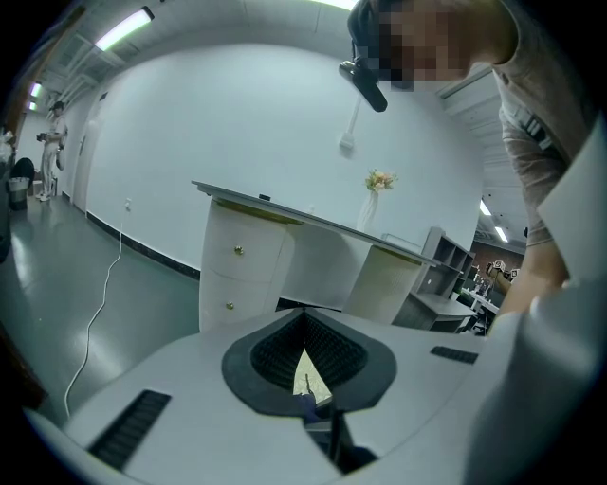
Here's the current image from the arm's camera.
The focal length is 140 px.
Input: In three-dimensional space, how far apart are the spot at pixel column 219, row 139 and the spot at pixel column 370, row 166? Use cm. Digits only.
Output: 108
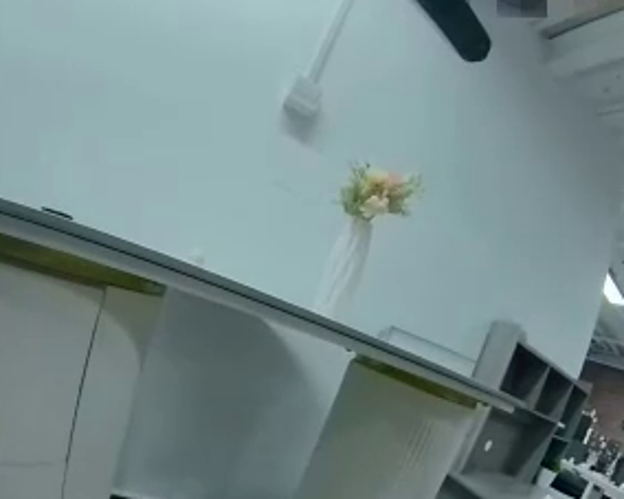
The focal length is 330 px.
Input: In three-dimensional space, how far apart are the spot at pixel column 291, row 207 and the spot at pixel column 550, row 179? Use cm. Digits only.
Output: 130
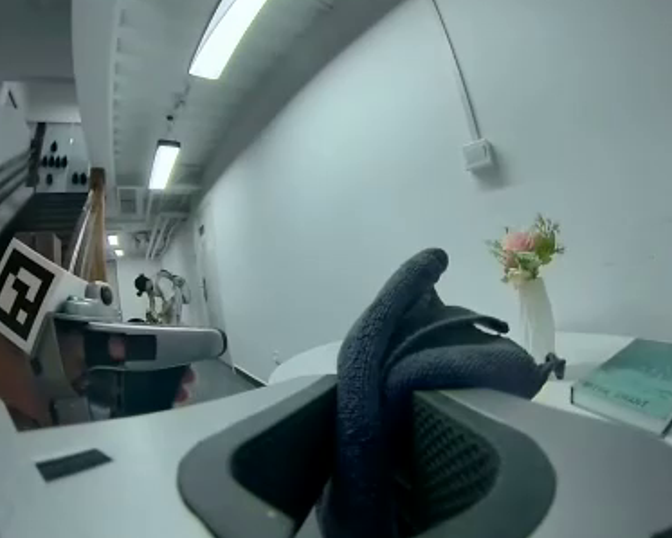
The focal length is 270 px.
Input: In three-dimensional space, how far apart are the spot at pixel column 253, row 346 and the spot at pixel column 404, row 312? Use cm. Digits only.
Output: 256
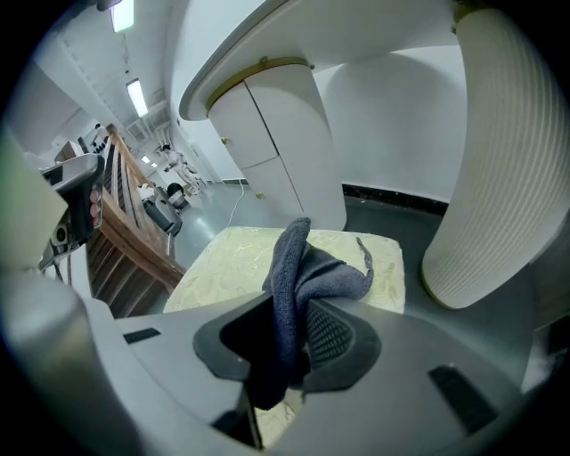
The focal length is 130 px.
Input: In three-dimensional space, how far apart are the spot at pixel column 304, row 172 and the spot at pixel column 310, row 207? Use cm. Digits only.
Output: 14
